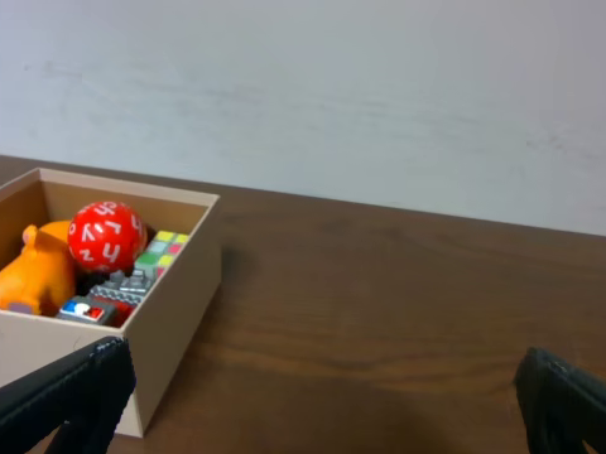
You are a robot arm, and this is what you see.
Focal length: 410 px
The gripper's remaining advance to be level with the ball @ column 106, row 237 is 9.1 inches.
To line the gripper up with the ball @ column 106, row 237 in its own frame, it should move 7.1 inches left and 3.1 inches down.
